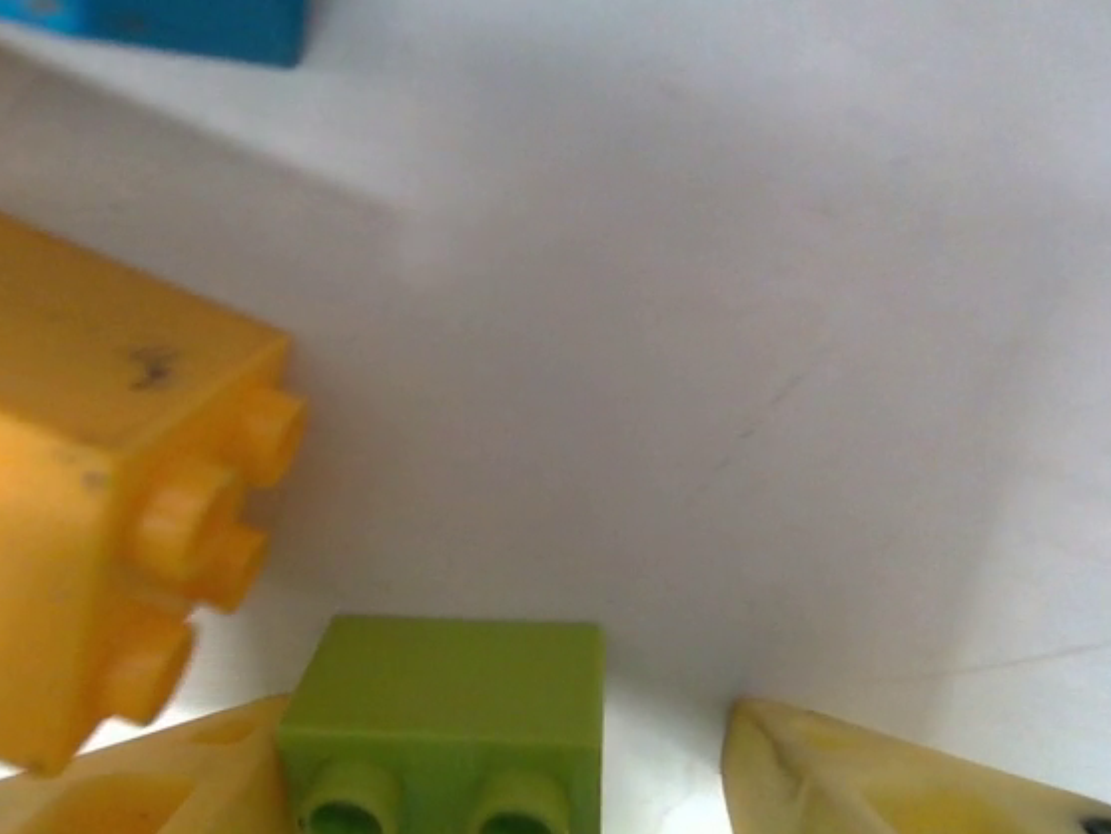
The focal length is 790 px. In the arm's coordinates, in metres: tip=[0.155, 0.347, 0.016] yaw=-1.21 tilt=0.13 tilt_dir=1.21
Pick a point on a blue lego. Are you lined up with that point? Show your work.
Blue lego: pixel (232, 16)
Going straight down, the gripper lands at: (534, 735)
Offset right in the picture: about -0.020 m
Offset up in the picture: about 0.075 m
Picture right, in the arm's axes = (cos(yaw), sin(yaw)) = (cos(-1.21), sin(-1.21)) = (0.353, -0.936)
Picture up, in the arm's axes = (-sin(yaw), cos(yaw)) = (0.936, 0.353)
Move = offset right * picture right + offset up * picture up = -0.020 * (0.353, -0.936) + 0.075 * (0.936, 0.353) = (0.063, 0.045) m
Target = tip + move = (0.155, 0.347) + (0.063, 0.045) = (0.218, 0.392) m
Length of the move = sqrt(0.063^2 + 0.045^2) = 0.077 m
Lined up (within 0.02 m)? 0.077 >= 0.02, so no
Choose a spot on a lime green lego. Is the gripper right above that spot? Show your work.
Lime green lego: pixel (439, 743)
Going straight down, the gripper lands at: (534, 735)
Offset right in the picture: about -0.007 m
Offset up in the picture: about 0.015 m
Picture right, in the arm's axes = (cos(yaw), sin(yaw)) = (cos(-1.21), sin(-1.21)) = (0.353, -0.936)
Picture up, in the arm's axes = (-sin(yaw), cos(yaw)) = (0.936, 0.353)
Move = offset right * picture right + offset up * picture up = -0.007 * (0.353, -0.936) + 0.015 * (0.936, 0.353) = (0.012, 0.012) m
Target = tip + move = (0.155, 0.347) + (0.012, 0.012) = (0.167, 0.359) m
Length of the move = sqrt(0.012^2 + 0.012^2) = 0.017 m
Lined up (within 0.02 m)? 0.017 < 0.02, so yes
